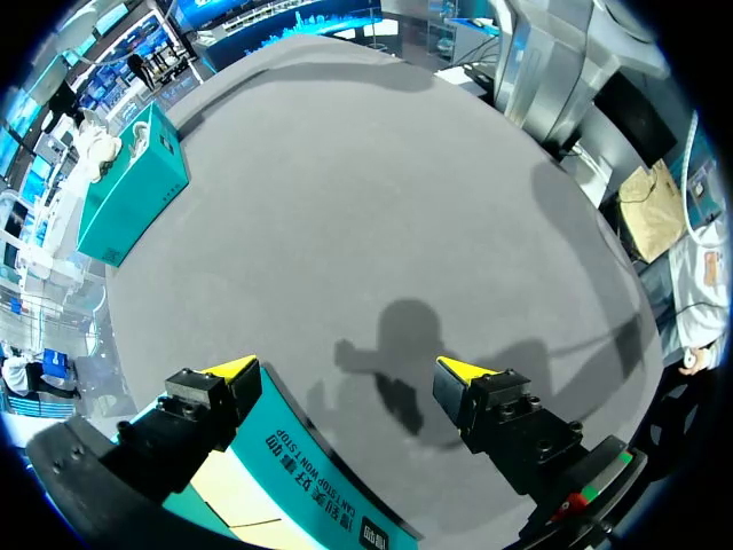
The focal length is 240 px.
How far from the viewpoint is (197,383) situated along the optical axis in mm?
61

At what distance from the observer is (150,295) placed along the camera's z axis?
1.105ft

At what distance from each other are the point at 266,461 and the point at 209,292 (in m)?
0.26

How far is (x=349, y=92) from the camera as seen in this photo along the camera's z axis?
410 mm

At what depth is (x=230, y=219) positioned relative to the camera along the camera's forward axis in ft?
1.15

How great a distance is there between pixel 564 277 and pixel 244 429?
0.44 meters

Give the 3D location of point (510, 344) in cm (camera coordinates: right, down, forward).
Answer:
(19.2, 8.9, 25.6)

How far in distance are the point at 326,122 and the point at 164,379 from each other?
0.55m

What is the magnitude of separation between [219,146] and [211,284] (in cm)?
32.3

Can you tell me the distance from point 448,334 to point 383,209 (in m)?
0.18

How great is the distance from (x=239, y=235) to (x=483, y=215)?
0.36m

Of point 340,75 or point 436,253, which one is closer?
point 436,253

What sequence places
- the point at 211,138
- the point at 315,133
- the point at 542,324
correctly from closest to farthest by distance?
the point at 542,324
the point at 315,133
the point at 211,138

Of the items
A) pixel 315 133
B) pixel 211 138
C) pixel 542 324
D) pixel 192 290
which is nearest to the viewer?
pixel 542 324

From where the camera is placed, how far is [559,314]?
0.25 metres

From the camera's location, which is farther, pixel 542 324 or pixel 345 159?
pixel 345 159

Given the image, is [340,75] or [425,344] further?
[340,75]

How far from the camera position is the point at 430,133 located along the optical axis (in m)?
0.35

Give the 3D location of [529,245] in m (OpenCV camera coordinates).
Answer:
(0.245, -0.041, 0.285)

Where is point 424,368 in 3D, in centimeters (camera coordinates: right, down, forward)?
(7.7, 11.1, 26.3)

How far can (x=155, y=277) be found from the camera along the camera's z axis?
0.34 m

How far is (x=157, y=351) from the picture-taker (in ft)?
1.00

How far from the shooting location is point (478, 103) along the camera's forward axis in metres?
0.37
